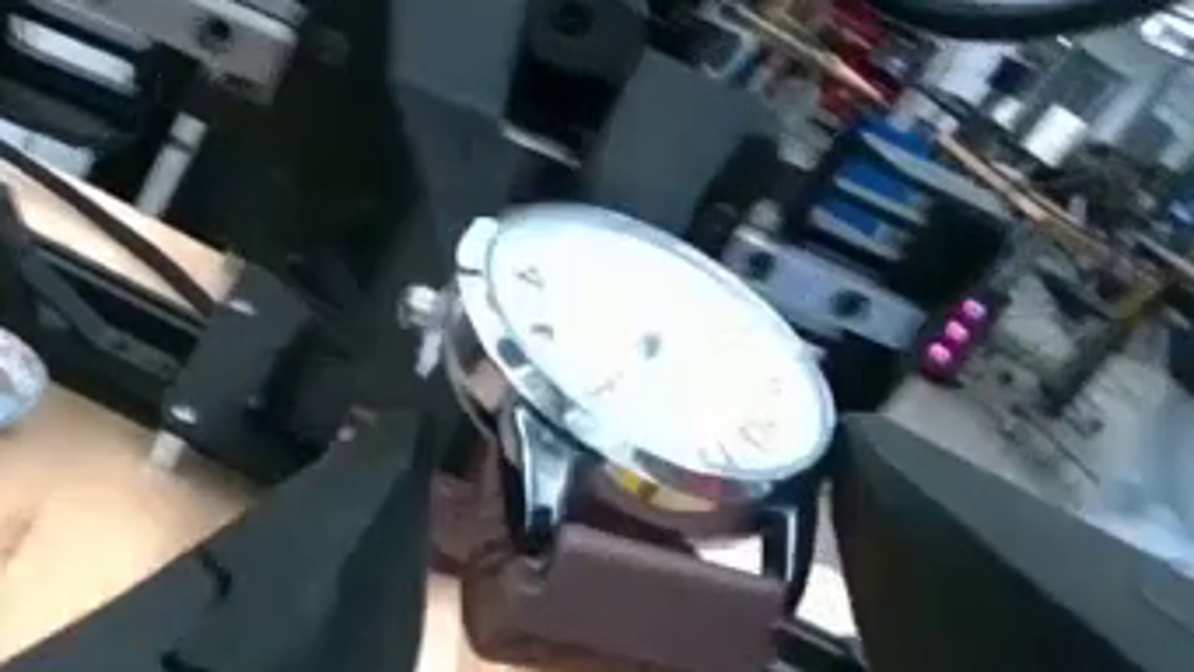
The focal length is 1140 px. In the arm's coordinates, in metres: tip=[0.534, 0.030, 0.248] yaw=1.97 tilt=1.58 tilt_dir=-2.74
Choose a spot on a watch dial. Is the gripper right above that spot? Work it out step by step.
Watch dial: at (639, 327)
Spot straight below the gripper: (638, 459)
Offset right in the image ~ -0.009 m
Offset up in the image ~ -0.003 m
Image right, in the arm's axes = (cos(yaw), sin(yaw)) = (cos(1.97), sin(1.97)) = (-0.389, 0.921)
Image up, in the arm's axes = (-sin(yaw), cos(yaw)) = (-0.921, -0.389)
Move = offset right * image right + offset up * image up = -0.009 * (-0.389, 0.921) + (-0.003) * (-0.921, -0.389) = (0.006, -0.007) m
New position = tip + move = (0.534, 0.030) + (0.006, -0.007) = (0.540, 0.023) m
Distance to move = sqrt(0.006**2 + (-0.007)**2) = 0.009 m
Lined up (within 0.02 m)? 0.009 < 0.02, so yes
